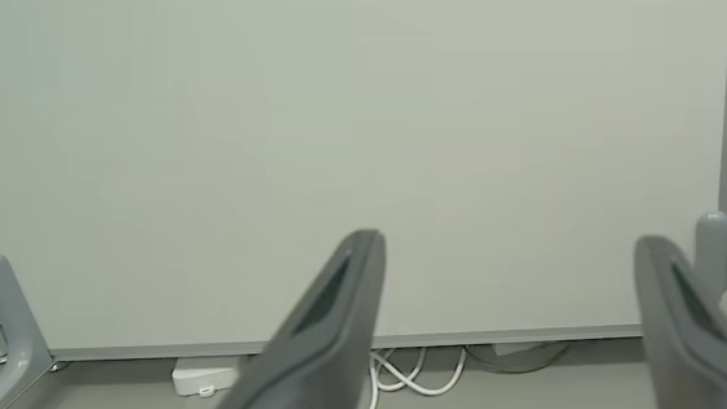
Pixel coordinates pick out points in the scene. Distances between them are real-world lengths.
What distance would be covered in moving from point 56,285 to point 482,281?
0.589 meters

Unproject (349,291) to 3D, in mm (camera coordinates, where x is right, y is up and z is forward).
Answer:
(-2, -13, 97)

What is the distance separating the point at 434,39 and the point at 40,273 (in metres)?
0.641

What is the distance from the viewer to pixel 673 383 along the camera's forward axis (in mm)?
77

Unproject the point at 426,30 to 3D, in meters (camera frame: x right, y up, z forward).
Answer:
(0.068, 0.191, 0.707)

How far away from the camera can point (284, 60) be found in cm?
76.3

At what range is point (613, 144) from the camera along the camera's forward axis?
0.702 meters

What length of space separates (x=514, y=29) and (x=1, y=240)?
2.435 ft

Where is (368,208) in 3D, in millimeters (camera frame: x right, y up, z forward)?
(6, -6, 816)

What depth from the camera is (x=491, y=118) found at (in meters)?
0.728

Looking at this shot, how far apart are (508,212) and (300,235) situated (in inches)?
10.61

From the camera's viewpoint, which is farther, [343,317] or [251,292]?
[251,292]

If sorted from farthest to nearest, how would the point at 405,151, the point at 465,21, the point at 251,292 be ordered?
the point at 251,292
the point at 405,151
the point at 465,21

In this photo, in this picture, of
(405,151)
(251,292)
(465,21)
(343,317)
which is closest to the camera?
(343,317)

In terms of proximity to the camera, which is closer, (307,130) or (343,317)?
(343,317)

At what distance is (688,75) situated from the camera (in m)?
0.649

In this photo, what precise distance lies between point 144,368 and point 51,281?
7.97 inches

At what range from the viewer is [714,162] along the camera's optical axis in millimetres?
679

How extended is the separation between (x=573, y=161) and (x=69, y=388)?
0.838 meters

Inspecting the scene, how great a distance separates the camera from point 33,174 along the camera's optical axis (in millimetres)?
912

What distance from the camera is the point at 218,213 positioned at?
0.871 meters

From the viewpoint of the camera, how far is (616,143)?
0.701 meters

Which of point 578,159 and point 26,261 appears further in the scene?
point 26,261
